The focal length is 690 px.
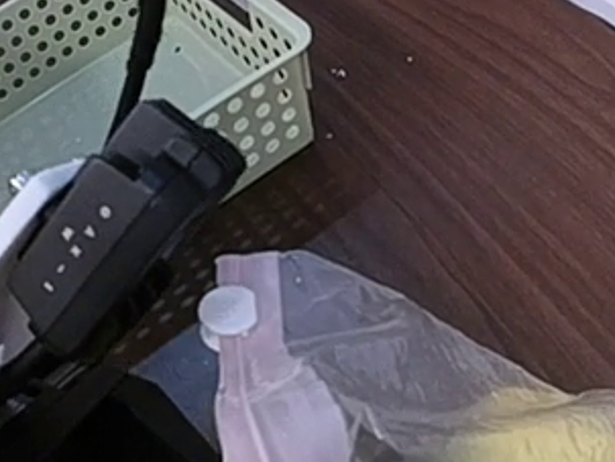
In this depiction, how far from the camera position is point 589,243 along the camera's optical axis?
14.04 inches

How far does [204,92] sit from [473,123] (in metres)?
0.183

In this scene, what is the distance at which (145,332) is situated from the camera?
0.369m

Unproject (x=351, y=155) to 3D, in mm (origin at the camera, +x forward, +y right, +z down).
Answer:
(415, 26, -45)

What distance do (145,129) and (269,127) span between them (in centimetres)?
26.2

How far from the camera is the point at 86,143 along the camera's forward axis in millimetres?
456

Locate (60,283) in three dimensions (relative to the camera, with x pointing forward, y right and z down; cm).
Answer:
(12.5, -4.7, 1.0)

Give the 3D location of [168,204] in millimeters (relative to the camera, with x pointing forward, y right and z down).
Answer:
(123, -25, -5)

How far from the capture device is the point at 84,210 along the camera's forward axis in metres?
0.122

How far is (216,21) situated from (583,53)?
0.251 meters

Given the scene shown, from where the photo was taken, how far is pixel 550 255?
0.357 m

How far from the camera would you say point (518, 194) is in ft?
1.250

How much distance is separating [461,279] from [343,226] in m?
0.074

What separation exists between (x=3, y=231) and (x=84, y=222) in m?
0.019

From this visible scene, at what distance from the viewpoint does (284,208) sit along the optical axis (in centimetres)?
40.1

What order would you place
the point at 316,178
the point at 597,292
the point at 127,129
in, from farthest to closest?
the point at 316,178, the point at 597,292, the point at 127,129

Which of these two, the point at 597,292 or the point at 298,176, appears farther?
the point at 298,176

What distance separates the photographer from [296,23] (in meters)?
0.366

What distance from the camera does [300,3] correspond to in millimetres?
507

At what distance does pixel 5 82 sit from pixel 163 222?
41.2 cm

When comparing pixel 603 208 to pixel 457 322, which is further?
pixel 603 208

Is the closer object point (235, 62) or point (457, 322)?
point (457, 322)

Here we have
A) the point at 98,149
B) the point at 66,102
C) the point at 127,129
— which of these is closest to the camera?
the point at 127,129
